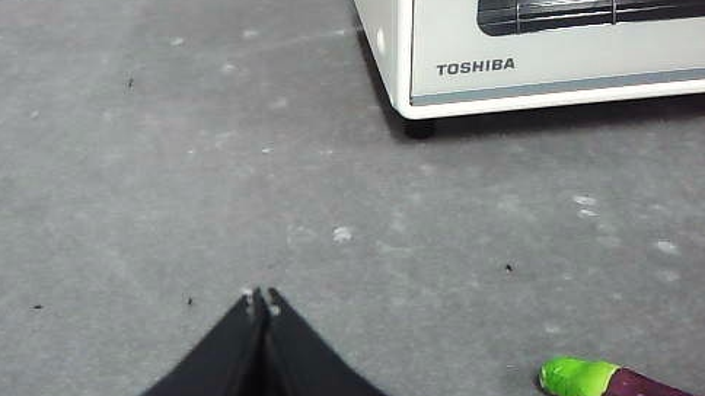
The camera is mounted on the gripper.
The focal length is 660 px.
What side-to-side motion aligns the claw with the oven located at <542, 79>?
right 15.2 cm
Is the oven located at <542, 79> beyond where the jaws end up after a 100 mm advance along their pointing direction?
yes
